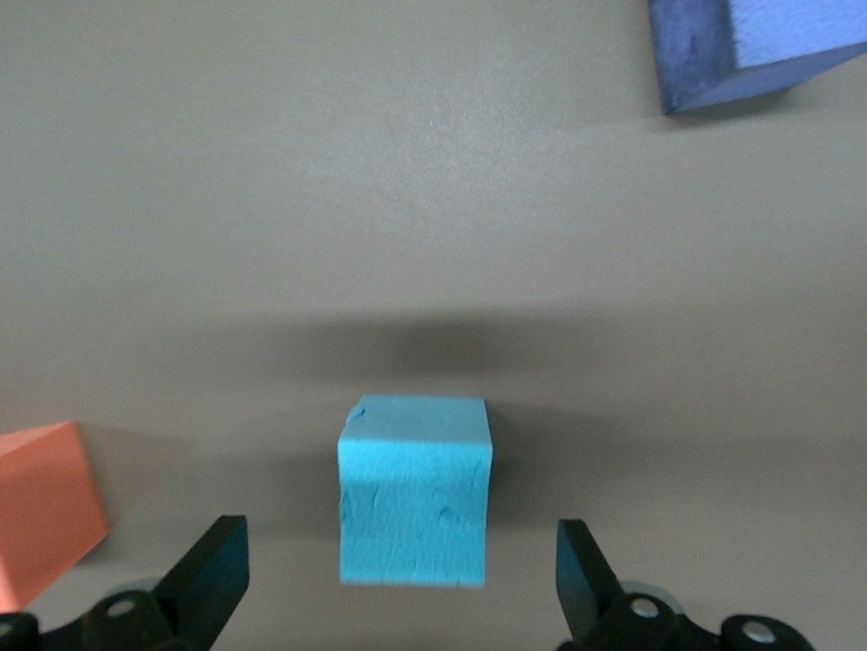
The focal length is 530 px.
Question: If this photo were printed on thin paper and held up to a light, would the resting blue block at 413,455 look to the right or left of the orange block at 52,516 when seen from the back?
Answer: Left.

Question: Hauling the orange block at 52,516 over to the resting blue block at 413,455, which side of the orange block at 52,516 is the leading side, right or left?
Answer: Right.

